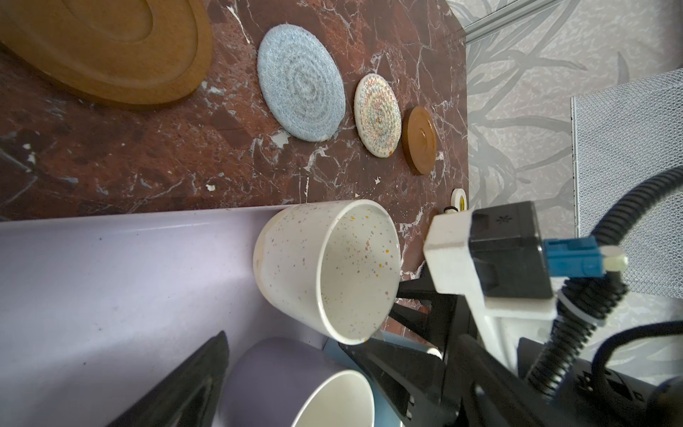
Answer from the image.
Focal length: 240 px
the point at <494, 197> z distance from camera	0.654 metres
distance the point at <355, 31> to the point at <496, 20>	0.555 metres
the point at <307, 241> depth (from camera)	0.148 metres
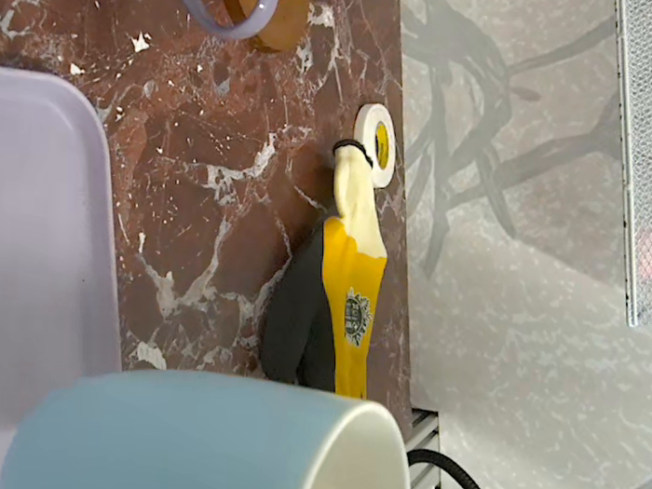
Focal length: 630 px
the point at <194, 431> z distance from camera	0.156 metres
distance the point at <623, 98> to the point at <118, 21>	0.455 metres
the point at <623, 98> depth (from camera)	0.587 metres
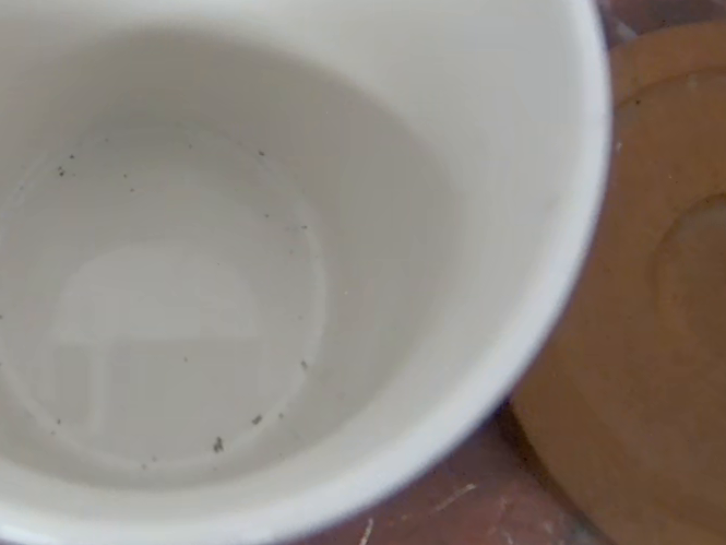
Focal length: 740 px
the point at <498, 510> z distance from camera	0.176 metres
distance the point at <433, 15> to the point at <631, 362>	0.103 metres
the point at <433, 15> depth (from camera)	0.092 metres
